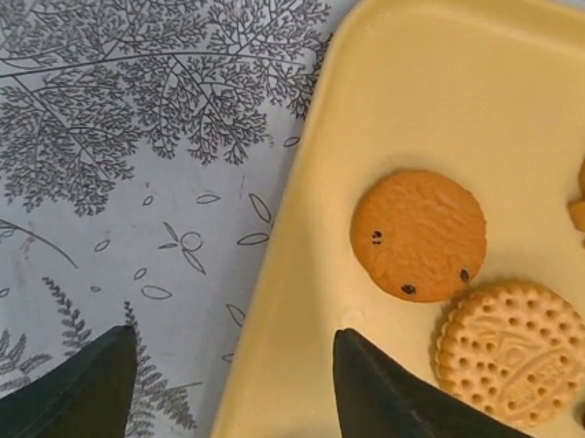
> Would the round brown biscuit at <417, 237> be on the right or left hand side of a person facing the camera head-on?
Left.
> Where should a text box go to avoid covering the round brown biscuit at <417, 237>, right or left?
Left.
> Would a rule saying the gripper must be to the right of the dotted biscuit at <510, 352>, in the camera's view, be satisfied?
No.
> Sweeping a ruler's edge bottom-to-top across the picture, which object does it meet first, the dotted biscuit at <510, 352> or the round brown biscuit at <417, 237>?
The dotted biscuit.
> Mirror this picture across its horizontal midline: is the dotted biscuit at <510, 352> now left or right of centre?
Right.
